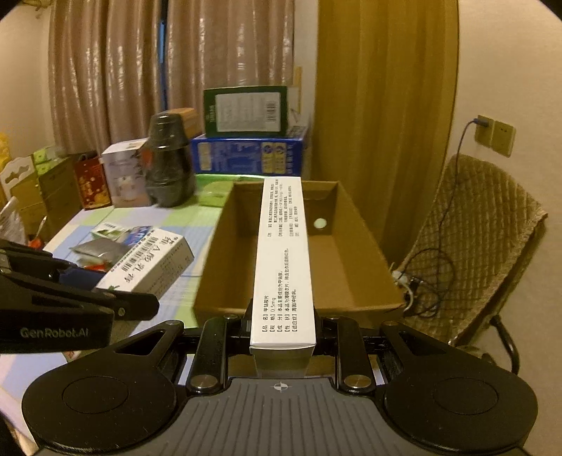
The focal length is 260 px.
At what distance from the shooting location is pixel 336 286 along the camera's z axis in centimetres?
43.4

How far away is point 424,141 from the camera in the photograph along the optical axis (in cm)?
73.9

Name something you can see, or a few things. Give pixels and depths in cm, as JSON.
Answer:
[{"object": "white box", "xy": [285, 263], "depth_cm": 10.6}]

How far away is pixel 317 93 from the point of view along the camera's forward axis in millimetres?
663

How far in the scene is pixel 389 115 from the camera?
693 millimetres

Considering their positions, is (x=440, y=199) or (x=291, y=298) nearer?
(x=291, y=298)

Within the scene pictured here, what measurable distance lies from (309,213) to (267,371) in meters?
0.452

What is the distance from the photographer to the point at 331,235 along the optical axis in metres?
0.558

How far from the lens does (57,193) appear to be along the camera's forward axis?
100.0 centimetres

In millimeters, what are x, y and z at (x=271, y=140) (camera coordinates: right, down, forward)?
(-16, -227, 549)

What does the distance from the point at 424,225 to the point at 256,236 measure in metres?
0.604

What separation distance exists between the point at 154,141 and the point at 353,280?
541 millimetres

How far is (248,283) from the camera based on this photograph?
0.439 m

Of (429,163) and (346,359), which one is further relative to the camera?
(429,163)

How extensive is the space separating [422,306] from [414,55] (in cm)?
80.9

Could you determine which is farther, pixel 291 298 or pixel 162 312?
pixel 162 312

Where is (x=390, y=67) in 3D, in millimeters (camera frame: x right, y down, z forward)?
(331, -525, 605)

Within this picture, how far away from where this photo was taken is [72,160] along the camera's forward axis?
1.138 metres
